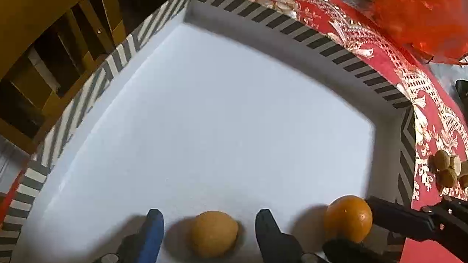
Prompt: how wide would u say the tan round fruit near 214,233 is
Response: Approx. 2.4 cm.

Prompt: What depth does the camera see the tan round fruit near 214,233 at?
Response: Approx. 10.7 cm.

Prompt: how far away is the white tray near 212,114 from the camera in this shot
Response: Approx. 15.2 cm.

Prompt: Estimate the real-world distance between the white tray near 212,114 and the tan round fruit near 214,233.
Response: Approx. 8.0 cm.

